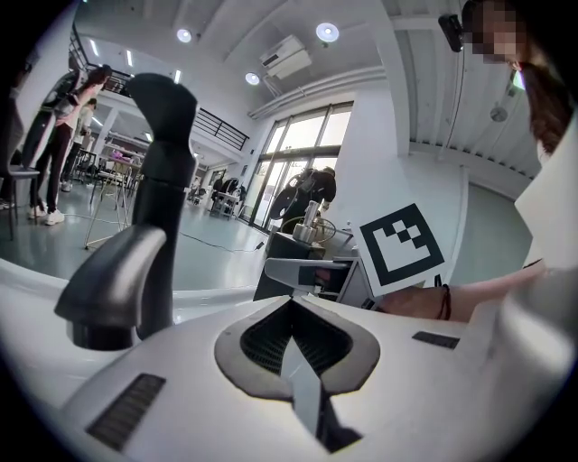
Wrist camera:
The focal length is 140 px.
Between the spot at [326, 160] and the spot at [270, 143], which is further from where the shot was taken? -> spot at [270, 143]
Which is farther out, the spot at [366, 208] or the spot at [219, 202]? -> spot at [219, 202]
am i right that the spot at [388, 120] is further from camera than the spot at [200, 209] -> No
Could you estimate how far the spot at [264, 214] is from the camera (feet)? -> 13.8
